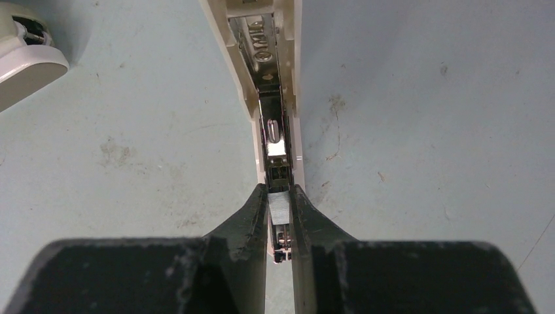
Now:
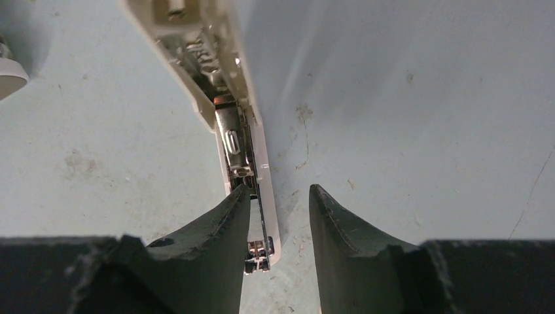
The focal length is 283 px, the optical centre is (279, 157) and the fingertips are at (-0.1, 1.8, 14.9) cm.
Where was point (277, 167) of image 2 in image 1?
[308, 158]
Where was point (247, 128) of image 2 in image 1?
[286, 118]
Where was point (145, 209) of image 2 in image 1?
[177, 196]
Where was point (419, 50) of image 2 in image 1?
[454, 41]
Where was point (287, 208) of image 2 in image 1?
[317, 199]
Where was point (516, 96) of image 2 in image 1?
[554, 90]
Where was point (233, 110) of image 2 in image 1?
[277, 99]
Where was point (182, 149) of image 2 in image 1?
[215, 138]
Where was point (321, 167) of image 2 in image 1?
[351, 159]
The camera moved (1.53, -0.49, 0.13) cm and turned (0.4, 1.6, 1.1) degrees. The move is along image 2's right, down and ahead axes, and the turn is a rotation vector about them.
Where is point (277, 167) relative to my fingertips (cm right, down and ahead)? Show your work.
Match in image 1: (308, 158)
Lens distortion: small
Without the rotation = (308, 158) rotated by (-0.4, -1.6, -1.1) degrees = (300, 159)
Shift in x = 300 - 277 = 23 px
Pixels from centre = 300 - 279 = 21 px
Depth = (focal length * move right - pixels from centre * move ahead) / shift = (283 * 1.53 - 21 * 0.13) / 23 = (432.99 - 2.73) / 23 = 430.26 / 23 = 18.7 cm
Right of the camera = (x - centre x) * depth / focal length = (277 - 279) * 18.7 / 283 = -0.1 cm
Down from the camera = (y - centre y) * depth / focal length = (167 - 157) * 18.7 / 283 = 0.7 cm
From the fingertips = (right, down, depth) - fingertips = (-0.1, 0.7, 18.7) - (-0.1, 1.8, 14.9) = (0.0, -1.1, 3.8) cm
Between the fingers? no
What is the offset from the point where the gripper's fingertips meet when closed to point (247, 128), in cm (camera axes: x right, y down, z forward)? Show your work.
Match in image 1: (286, 118)
Lens distortion: small
Without the rotation = (286, 118) rotated by (-0.4, -1.6, -1.1) degrees = (277, 120)
Shift in x = 277 - 247 = 30 px
Pixels from centre = 277 - 279 = -2 px
Depth = (focal length * move right - pixels from centre * move ahead) / shift = (283 * 1.53 - (-2) * 0.13) / 30 = (432.99 - (-0.26)) / 30 = 433.25 / 30 = 14.4 cm
Right of the camera = (x - centre x) * depth / focal length = (247 - 279) * 14.4 / 283 = -1.6 cm
Down from the camera = (y - centre y) * depth / focal length = (128 - 157) * 14.4 / 283 = -1.5 cm
From the fingertips = (right, down, depth) - fingertips = (-1.6, -1.5, 14.4) - (-0.1, 1.8, 14.9) = (-1.5, -3.3, -0.5) cm
Between the fingers? no
